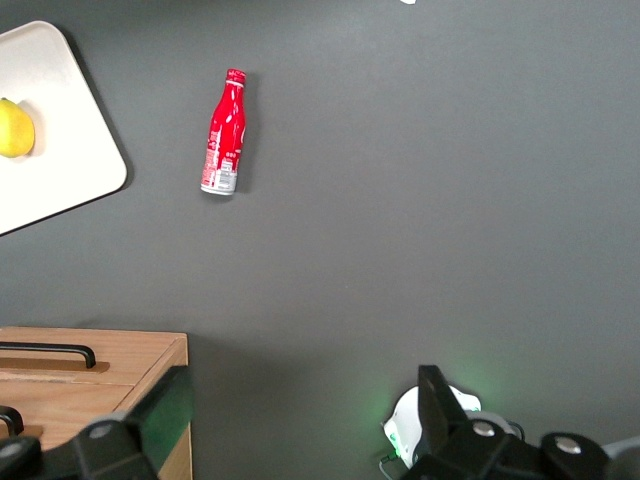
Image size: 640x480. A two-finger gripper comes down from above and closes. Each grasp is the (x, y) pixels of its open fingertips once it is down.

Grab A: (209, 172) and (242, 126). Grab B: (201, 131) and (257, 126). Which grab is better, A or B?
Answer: B

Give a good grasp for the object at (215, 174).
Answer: [[206, 129], [250, 137]]

